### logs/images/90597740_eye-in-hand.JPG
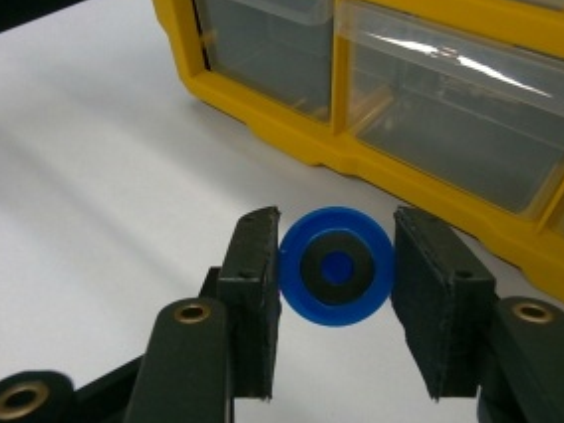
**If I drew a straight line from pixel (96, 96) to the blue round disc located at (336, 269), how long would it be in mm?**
319

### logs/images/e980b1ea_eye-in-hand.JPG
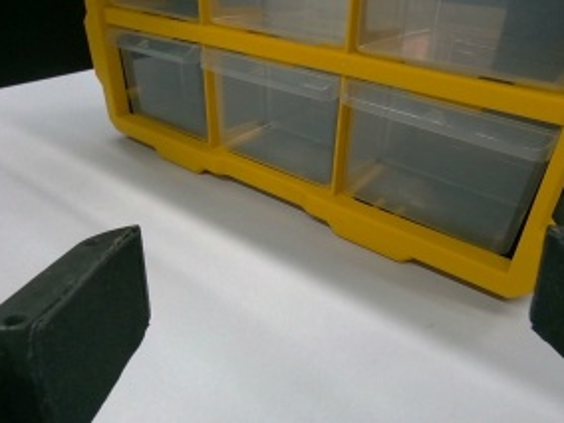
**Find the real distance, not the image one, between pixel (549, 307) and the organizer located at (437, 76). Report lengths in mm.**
159

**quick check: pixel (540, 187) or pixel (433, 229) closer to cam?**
pixel (540, 187)

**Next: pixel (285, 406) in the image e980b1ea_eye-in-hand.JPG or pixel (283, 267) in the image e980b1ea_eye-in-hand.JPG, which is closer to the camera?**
pixel (285, 406) in the image e980b1ea_eye-in-hand.JPG

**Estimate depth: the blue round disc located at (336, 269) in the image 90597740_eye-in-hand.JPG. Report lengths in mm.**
87

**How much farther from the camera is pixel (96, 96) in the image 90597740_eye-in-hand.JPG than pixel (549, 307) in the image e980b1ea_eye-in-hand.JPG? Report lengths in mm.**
258

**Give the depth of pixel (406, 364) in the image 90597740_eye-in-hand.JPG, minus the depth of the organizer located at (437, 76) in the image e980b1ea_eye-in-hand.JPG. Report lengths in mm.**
-32

